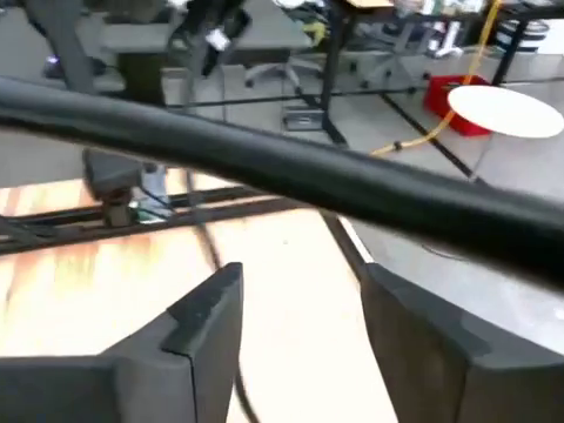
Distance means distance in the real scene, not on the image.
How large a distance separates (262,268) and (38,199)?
1.494ft

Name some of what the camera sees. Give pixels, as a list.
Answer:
- cord (209, 254)

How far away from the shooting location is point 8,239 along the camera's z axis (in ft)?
1.997

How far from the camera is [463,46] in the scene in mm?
3727

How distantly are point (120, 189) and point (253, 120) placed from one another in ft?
6.731

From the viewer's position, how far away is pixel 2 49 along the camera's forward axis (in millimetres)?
885

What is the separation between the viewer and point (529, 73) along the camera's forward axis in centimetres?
344.4

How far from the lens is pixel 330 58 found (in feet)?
8.069

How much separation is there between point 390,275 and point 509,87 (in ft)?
12.584

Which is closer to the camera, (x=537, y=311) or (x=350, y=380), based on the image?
(x=350, y=380)

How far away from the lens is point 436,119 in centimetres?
282.1

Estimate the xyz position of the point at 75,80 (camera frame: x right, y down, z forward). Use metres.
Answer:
(-0.295, -0.187, 0.529)

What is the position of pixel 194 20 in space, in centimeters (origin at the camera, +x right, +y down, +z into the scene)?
(-6.1, -13.4, 26.2)

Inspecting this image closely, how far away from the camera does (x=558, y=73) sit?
351.4 cm

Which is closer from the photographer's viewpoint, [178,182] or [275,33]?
[178,182]

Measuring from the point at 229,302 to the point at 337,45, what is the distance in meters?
2.577

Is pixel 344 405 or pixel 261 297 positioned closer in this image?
pixel 344 405

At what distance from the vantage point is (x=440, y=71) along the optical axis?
3.397 metres
